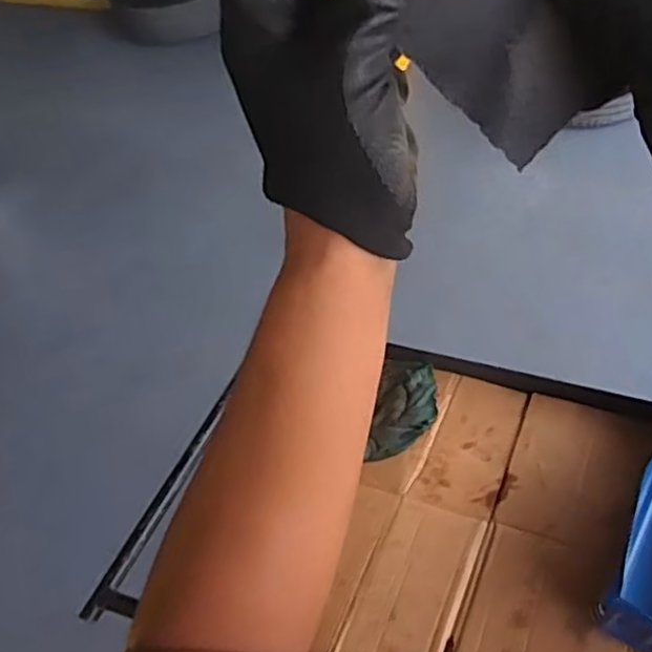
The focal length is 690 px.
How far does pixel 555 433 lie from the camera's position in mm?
847

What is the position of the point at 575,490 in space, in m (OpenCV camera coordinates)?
(0.303, 0.200, 0.795)

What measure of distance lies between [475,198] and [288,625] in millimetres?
1837

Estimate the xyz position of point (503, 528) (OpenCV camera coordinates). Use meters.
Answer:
(0.213, 0.243, 0.799)

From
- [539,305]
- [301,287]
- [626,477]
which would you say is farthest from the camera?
[539,305]

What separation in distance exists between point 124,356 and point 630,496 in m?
2.189

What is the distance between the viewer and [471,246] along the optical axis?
2104 millimetres

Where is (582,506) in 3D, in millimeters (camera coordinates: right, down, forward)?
(305, 216, 781)

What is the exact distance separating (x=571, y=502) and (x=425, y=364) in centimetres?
27.2

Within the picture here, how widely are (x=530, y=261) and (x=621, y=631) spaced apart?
1.502 meters

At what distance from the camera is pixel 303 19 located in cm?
27.0

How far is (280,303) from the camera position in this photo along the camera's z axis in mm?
307

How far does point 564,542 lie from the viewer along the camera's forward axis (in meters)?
0.767

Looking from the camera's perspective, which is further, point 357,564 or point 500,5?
point 357,564

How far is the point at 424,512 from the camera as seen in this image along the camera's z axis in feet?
2.723

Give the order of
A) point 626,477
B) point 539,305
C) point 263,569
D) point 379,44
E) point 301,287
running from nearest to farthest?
point 379,44 → point 301,287 → point 263,569 → point 626,477 → point 539,305

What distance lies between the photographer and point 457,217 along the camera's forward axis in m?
2.154

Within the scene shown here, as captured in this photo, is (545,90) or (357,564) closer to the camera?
(545,90)

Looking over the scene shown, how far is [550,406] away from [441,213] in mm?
1381

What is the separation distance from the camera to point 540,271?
2.045 m

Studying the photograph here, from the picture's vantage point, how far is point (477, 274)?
2126 mm

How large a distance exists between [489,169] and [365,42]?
5.995ft

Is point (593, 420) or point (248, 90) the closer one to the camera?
point (248, 90)
